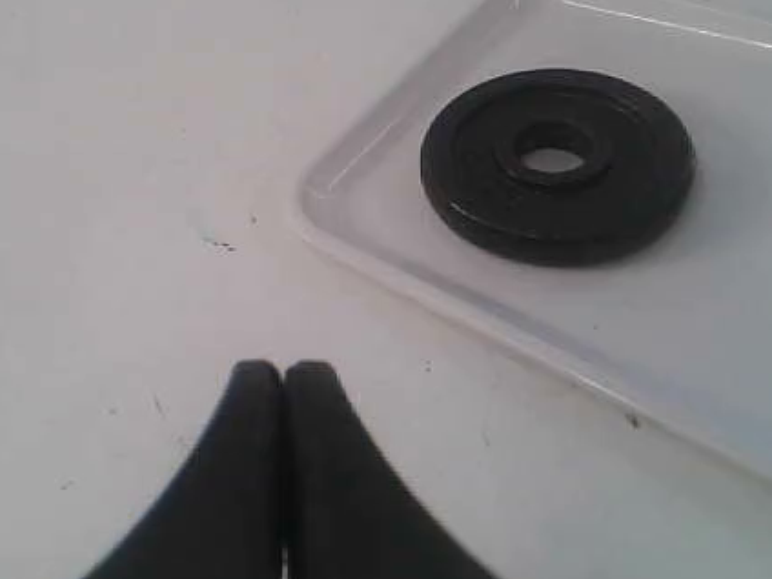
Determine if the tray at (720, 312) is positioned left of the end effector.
Nope
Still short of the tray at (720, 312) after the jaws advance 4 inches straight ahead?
Yep
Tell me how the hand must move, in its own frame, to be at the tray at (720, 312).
Right: 5.3 inches / down: 2.3 inches / forward: 5.5 inches
